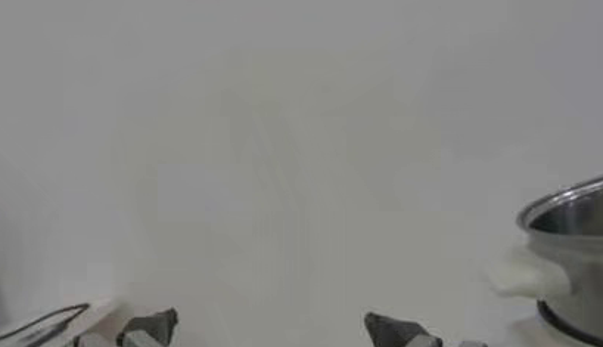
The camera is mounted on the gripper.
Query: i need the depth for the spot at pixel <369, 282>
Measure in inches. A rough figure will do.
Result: 27
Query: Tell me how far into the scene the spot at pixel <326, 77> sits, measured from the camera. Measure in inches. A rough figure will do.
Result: 27
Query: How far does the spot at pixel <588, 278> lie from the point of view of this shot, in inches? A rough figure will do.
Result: 12
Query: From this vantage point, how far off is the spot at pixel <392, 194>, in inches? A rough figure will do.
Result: 27
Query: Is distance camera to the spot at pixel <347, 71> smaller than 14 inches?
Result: No
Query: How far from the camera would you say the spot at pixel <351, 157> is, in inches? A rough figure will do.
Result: 27
